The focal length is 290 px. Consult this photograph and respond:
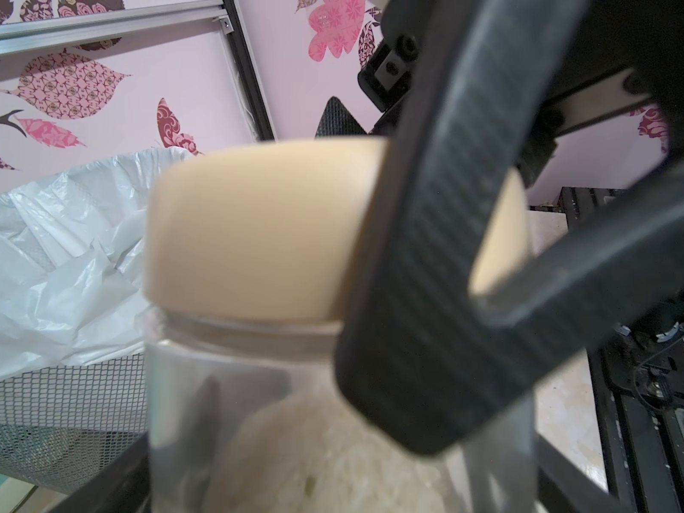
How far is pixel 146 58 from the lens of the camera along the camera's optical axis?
1.817 feet

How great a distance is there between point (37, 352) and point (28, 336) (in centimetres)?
1.2

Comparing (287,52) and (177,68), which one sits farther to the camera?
(287,52)

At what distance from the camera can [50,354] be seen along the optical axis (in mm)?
139

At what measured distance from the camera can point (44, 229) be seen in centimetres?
30.1

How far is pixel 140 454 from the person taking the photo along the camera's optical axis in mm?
68

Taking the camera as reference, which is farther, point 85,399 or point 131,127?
point 131,127

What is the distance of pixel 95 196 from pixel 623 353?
25.37 inches

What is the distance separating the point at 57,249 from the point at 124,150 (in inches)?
12.84

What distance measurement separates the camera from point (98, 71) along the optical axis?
492mm

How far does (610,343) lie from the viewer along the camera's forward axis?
1.182ft

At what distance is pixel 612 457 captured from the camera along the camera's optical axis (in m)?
0.286

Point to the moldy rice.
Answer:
(323, 457)

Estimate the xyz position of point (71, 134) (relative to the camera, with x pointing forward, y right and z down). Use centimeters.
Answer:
(47.3, -46.7, -19.7)

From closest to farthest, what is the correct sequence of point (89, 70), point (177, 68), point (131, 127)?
point (89, 70)
point (131, 127)
point (177, 68)

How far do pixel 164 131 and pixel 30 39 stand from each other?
235 millimetres

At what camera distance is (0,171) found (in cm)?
40.8

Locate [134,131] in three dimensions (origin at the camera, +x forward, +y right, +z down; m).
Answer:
(0.560, -0.420, -0.238)
